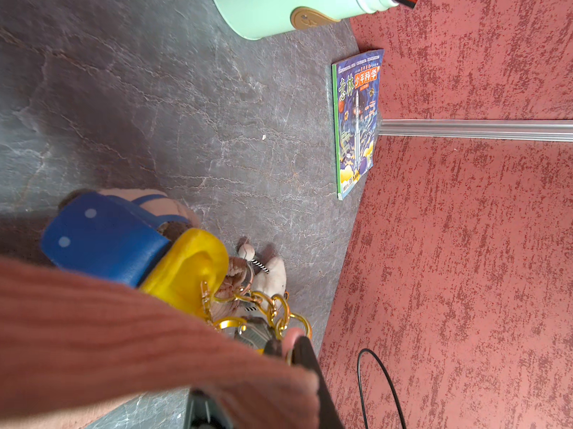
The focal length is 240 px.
Input: In this picture, how far from the camera is the colourful magazine at column 355, row 123? Report lengths in cm.
Output: ~54.0 centimeters
Input: In this picture, how far from the camera is point column 90, row 129? Report lengths in cm.
Output: ~17.6 centimeters
Input: In this picture, how far from the camera is point column 429, row 60? Report lengths in cm.
Output: ~50.7 centimeters
Input: In this picture, how far from the camera is point column 567, row 239? Report lengths in cm.
Output: ~51.8 centimeters
